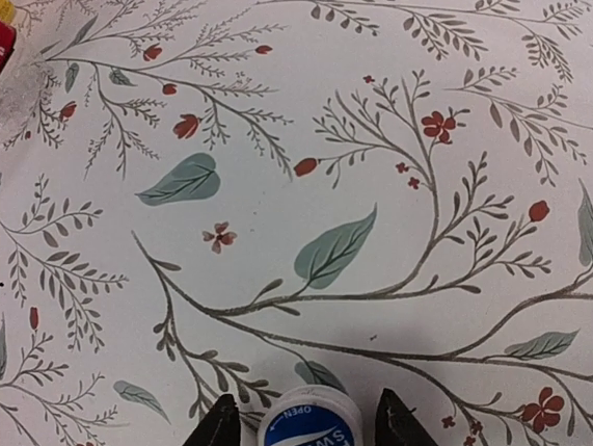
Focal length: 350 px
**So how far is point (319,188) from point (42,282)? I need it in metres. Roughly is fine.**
0.12 m

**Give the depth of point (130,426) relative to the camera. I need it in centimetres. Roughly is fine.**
10 cm

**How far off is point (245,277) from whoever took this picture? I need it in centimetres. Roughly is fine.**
11 cm

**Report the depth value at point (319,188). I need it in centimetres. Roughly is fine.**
12 cm

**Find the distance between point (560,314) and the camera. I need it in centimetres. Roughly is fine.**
9 cm

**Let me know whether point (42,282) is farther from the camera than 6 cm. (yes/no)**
yes

